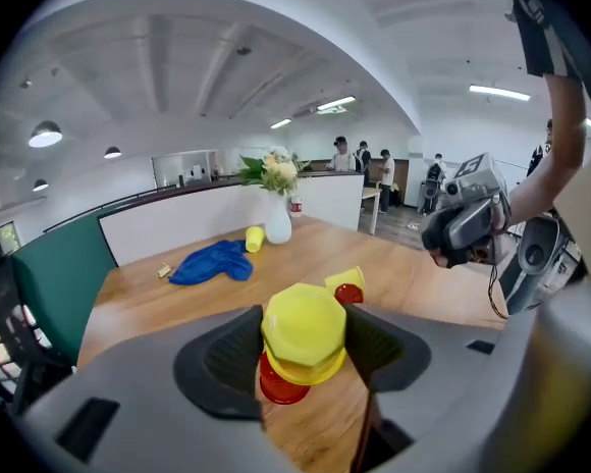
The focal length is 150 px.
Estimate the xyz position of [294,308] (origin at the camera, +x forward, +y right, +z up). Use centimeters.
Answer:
(8.4, 0.0, -4.1)

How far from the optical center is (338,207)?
3.970 feet

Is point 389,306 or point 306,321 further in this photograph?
point 389,306

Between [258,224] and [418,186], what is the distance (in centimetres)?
470.0

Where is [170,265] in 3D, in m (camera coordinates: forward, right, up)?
(0.444, -0.430, -0.102)

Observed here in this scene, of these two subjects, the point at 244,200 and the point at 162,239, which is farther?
the point at 244,200

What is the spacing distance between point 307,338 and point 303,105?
5.68 m

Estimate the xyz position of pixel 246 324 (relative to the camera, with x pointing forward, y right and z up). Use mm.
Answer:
(69, -25, -44)

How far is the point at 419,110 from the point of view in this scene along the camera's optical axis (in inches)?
97.79

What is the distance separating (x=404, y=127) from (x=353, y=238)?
4791 mm

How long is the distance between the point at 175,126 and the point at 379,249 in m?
5.94

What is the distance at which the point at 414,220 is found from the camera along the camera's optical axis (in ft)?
9.92

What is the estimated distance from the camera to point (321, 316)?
79 millimetres

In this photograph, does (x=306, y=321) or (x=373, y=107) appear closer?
(x=306, y=321)

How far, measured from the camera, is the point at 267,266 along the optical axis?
45.2 centimetres

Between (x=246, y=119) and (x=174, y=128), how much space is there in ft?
7.96

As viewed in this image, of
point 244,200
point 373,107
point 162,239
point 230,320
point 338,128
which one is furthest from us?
point 338,128

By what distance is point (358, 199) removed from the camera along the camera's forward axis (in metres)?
1.39

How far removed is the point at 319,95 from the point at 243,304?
5103 millimetres

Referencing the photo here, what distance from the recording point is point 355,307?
8.1cm

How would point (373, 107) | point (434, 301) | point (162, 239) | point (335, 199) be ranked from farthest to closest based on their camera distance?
point (373, 107)
point (335, 199)
point (162, 239)
point (434, 301)

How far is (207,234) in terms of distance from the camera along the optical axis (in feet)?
2.09

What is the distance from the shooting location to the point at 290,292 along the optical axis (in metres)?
0.09
